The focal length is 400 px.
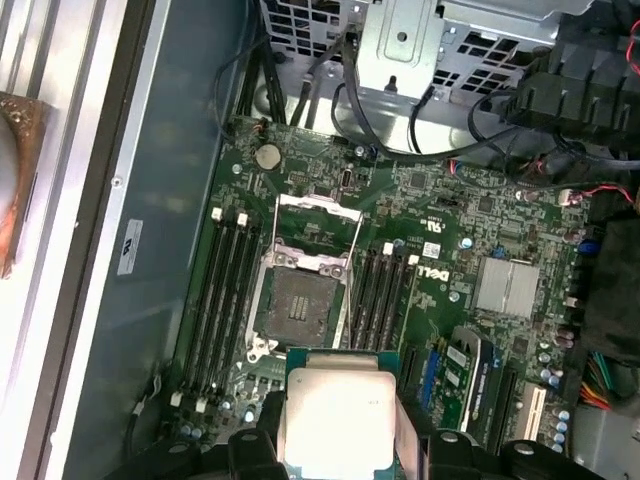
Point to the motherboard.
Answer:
[450, 230]

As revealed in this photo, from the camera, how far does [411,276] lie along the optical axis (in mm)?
312

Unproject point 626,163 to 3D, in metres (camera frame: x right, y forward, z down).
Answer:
(0.204, 0.260, -0.054)

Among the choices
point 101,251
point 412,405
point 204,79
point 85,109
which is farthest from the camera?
point 85,109

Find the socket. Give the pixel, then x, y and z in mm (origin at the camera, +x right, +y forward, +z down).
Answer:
[301,301], at (-14, 319, 45)

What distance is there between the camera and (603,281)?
0.283 meters

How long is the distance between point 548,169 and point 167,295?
31.2cm

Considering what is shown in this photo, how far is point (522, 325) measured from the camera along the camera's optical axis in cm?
32.0

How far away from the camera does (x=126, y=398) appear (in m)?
0.255

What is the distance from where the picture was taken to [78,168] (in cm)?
34.5

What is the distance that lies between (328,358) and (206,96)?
201mm

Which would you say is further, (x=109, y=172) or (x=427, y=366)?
(x=427, y=366)

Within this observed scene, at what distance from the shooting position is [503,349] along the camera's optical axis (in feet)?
1.050

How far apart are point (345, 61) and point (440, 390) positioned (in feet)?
0.783

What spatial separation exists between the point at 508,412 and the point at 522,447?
0.242 metres

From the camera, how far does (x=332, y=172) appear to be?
324mm

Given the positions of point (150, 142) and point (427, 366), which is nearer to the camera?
point (150, 142)

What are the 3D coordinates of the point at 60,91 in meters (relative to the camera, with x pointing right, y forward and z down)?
(-0.229, 0.347, -0.136)

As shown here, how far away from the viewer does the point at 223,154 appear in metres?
0.325
